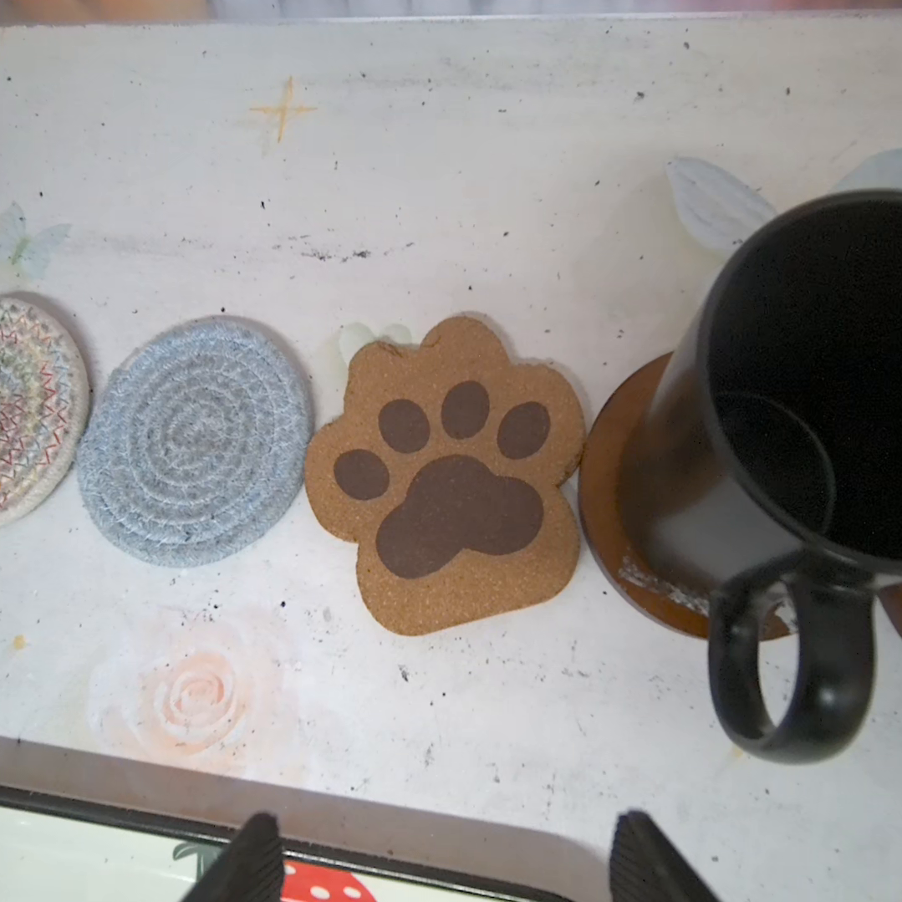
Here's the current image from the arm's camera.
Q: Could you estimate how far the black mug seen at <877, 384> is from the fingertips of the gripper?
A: 174 millimetres
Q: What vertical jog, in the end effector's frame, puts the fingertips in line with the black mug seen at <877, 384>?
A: 47 millimetres up
